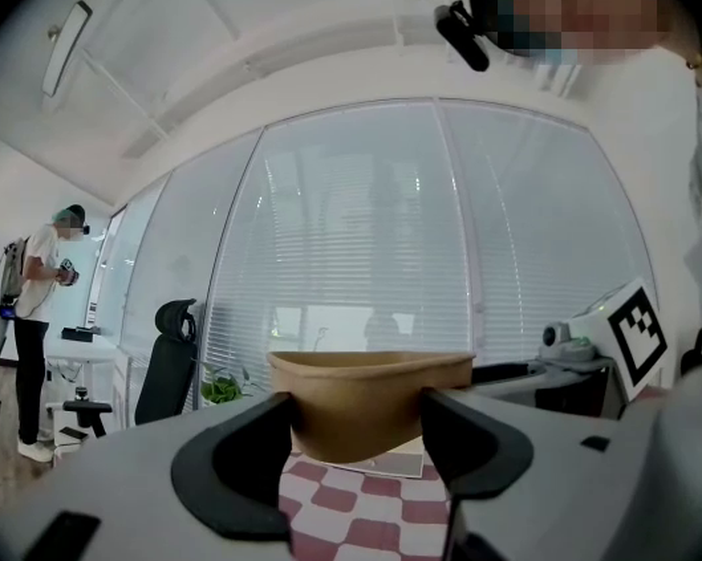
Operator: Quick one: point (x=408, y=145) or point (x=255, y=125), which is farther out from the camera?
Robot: point (x=255, y=125)
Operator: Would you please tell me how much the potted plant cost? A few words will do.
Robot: Can't tell from the photo.
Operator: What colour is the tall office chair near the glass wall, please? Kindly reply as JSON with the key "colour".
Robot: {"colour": "black"}
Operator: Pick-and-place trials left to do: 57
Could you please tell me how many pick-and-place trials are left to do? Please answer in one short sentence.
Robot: There are 57 pick-and-place trials left to do.
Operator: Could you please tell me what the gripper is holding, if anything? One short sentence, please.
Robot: The gripper is holding a brown bowl-like container.
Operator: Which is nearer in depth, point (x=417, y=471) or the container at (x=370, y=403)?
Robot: container at (x=370, y=403)
